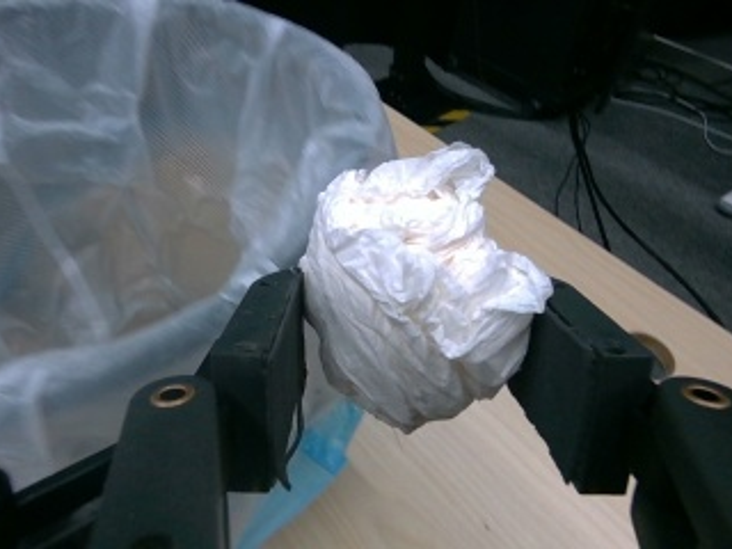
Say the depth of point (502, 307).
approximately 3.2 in
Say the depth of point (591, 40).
approximately 61.9 in
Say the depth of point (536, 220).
approximately 21.3 in
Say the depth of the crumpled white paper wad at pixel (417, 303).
approximately 3.1 in
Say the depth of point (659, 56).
approximately 79.0 in
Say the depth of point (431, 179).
approximately 3.5 in
